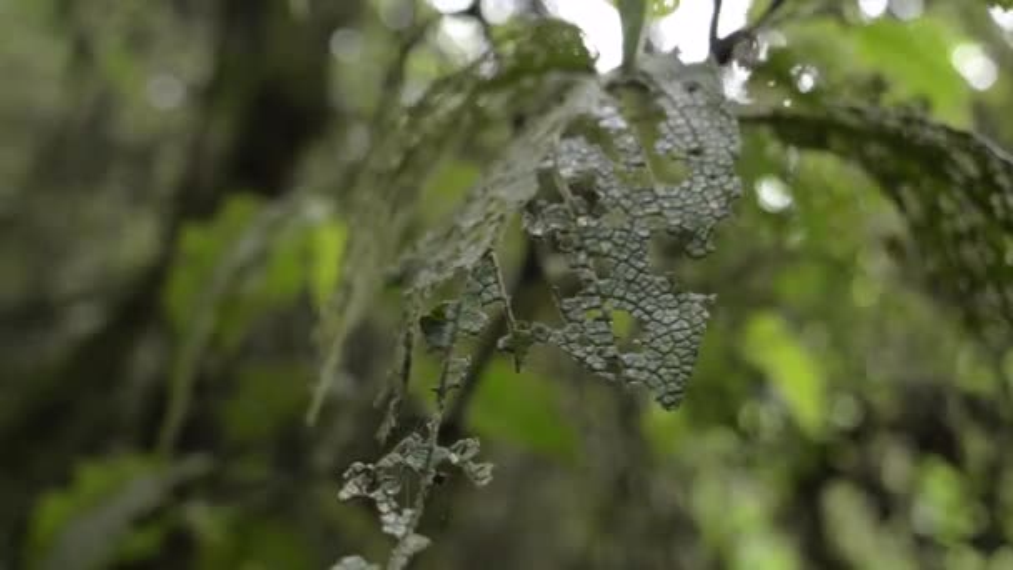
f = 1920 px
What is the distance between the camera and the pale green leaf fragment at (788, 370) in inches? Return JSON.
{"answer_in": 34.9}

